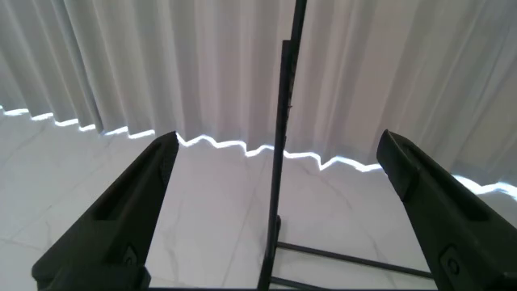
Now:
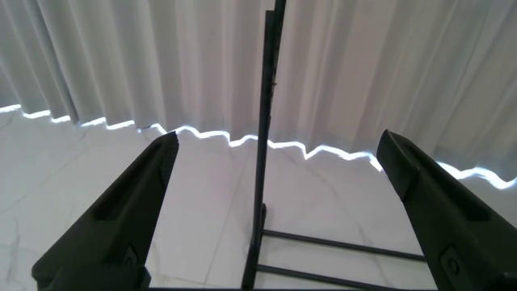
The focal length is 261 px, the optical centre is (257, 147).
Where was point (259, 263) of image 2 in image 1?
[273, 275]
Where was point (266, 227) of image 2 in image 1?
[280, 239]
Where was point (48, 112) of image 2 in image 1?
[77, 121]
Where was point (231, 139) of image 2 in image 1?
[247, 149]
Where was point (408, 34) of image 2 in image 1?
[426, 48]
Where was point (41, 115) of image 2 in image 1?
[70, 123]
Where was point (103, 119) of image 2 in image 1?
[126, 128]
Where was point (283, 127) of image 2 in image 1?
[299, 137]
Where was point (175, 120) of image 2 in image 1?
[194, 130]
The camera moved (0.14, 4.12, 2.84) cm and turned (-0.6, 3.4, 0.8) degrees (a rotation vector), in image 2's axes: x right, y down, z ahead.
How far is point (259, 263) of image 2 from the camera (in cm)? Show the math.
Match in image 1: (273, 275)
Lens distortion: small
Without the rotation = (273, 275) rotated by (0.6, -3.4, -0.8) degrees = (259, 271)
Disparity in y = 271 - 263 = 8 px, too small to triangulate
Estimated depth ≈ 86.2 cm
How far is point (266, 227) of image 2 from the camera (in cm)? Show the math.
Match in image 1: (280, 239)
Lens distortion: small
Without the rotation = (280, 239) rotated by (0.6, -3.4, -0.8) degrees = (266, 235)
Disparity in y = 235 - 227 = 8 px, too small to triangulate
Estimated depth ≈ 99.2 cm
